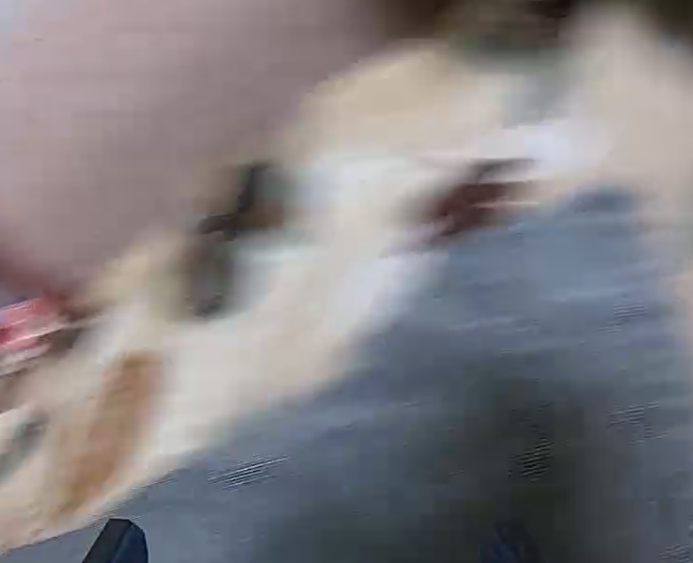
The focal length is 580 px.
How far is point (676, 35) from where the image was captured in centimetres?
22.0

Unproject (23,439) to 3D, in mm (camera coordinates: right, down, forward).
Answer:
(-299, 138, 459)

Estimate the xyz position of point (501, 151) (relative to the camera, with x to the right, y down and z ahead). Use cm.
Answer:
(7.3, -6.3, 26.2)

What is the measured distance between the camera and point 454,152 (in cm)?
28.0

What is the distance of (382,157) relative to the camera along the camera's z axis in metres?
0.309

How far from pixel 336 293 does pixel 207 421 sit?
0.104 metres

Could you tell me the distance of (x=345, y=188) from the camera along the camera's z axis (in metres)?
0.319

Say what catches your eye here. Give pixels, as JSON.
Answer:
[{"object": "jeans", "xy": [455, 410]}]

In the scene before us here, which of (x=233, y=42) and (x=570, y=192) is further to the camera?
(x=233, y=42)

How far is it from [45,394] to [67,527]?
145mm

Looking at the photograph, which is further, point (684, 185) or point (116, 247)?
point (116, 247)

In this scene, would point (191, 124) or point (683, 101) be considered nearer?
point (683, 101)

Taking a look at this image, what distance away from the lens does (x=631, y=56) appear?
231 mm

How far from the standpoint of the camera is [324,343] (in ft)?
0.916

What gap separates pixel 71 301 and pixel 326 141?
30.9 cm

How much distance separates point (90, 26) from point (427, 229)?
0.309 meters

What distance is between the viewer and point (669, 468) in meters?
0.160

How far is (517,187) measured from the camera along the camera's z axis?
247mm
